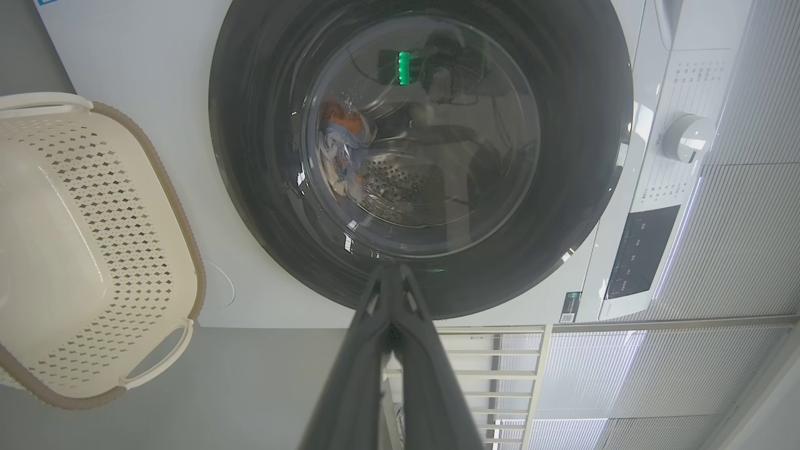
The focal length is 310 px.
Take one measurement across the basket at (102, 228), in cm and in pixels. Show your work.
Real size ≈ 30.3 cm
Opposite edges: (102, 104), (102, 404)
Size in the image = 404 − 104 = 300 px
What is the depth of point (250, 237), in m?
0.45
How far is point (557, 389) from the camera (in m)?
1.78
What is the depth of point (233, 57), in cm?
30.6
